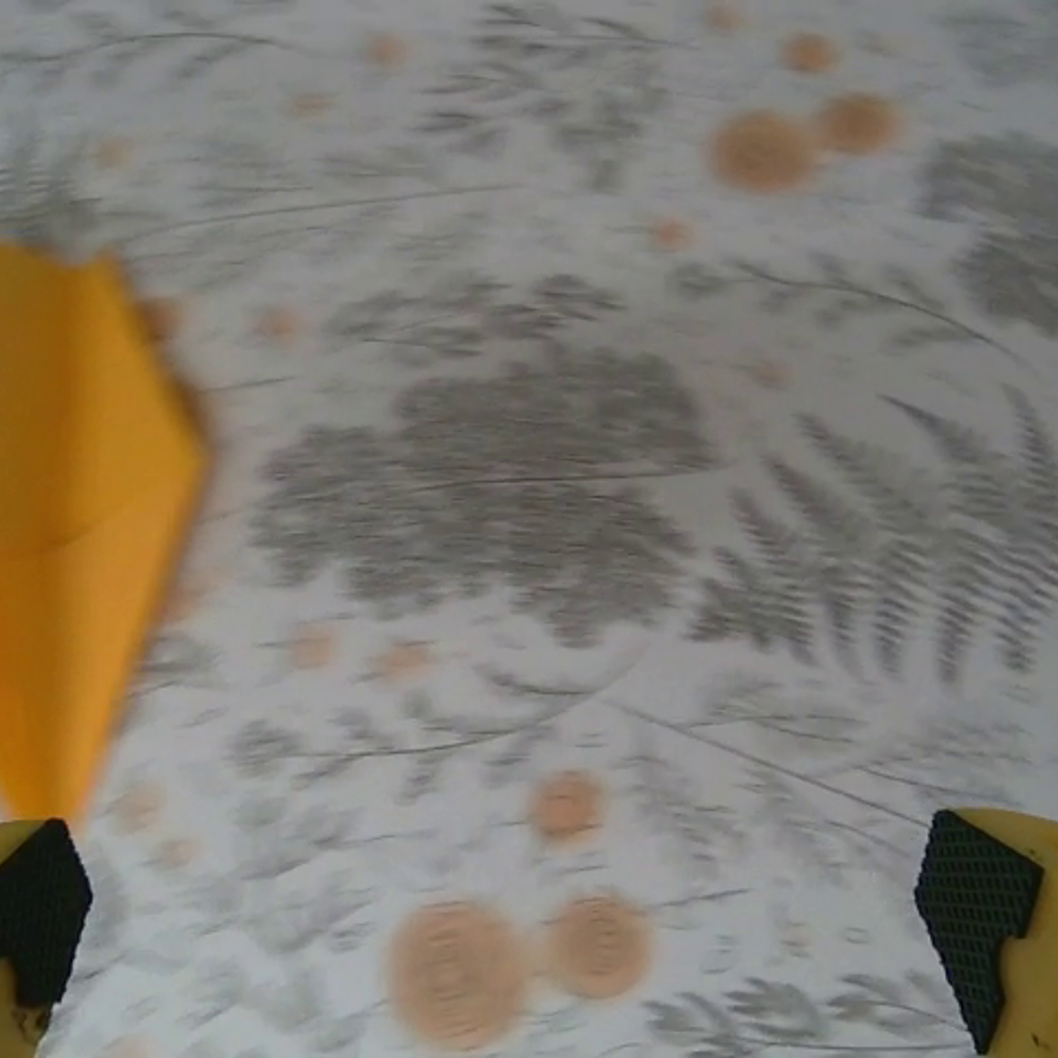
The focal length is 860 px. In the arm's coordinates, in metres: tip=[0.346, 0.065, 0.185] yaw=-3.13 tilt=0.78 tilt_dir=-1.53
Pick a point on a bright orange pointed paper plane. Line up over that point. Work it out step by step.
Bright orange pointed paper plane: at (5, 490)
Spot straight below the gripper: (516, 845)
Gap right in the picture ≈ -0.157 m
Gap up in the picture ≈ 0.104 m
Picture right, in the arm's axes = (cos(yaw), sin(yaw)) = (cos(-3.13), sin(-3.13)) = (-1.000, -0.012)
Picture up, in the arm's axes = (-sin(yaw), cos(yaw)) = (0.012, -1.000)
Move = gap right × picture right + gap up × picture up = -0.157 × (-1.000, -0.012) + 0.104 × (0.012, -1.000) = (0.158, -0.102) m
Goal = tip + move = (0.346, 0.065) + (0.158, -0.102) = (0.504, -0.037) m
Distance to move = √(0.158² + (-0.102)²) = 0.188 m
Already lined up (within 0.02 m)? 0.188 ≥ 0.02, so no
